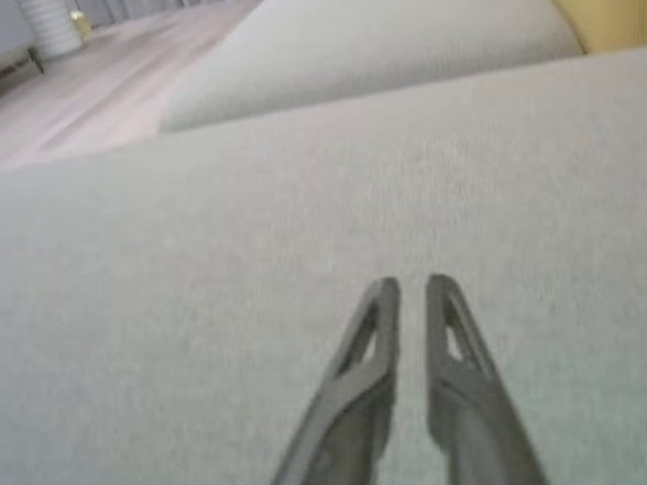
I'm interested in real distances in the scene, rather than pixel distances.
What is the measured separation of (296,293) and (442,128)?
165 mm

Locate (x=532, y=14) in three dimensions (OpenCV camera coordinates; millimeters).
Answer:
(260, -287, 651)

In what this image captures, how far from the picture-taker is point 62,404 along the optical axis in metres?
0.26

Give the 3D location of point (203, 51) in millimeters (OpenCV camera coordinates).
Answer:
(-544, -881, 2608)

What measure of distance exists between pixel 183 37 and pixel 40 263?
290.6 cm

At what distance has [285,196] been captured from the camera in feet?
1.09

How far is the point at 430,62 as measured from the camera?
625 mm

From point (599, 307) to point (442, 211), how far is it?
0.10 meters

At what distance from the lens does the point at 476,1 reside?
2.317ft

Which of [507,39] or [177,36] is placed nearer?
[507,39]

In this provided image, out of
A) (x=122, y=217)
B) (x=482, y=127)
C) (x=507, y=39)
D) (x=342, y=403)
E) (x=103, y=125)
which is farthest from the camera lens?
(x=103, y=125)

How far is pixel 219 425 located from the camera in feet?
0.71

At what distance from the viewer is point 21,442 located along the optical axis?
0.25 meters

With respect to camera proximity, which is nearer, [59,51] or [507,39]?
[507,39]

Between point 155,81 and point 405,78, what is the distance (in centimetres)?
194.8

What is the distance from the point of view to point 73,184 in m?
0.47

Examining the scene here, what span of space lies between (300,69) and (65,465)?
1.820ft

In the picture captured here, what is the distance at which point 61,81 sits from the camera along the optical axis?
2.83 m

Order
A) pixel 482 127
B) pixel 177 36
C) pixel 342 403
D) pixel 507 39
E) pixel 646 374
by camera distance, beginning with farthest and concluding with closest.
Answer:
pixel 177 36, pixel 507 39, pixel 482 127, pixel 646 374, pixel 342 403

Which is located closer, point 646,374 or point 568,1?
point 646,374

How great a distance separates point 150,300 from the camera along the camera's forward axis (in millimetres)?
290

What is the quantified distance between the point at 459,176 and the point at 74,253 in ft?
0.78

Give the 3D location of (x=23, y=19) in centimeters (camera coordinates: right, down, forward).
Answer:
(-156.4, -117.7, 308.9)
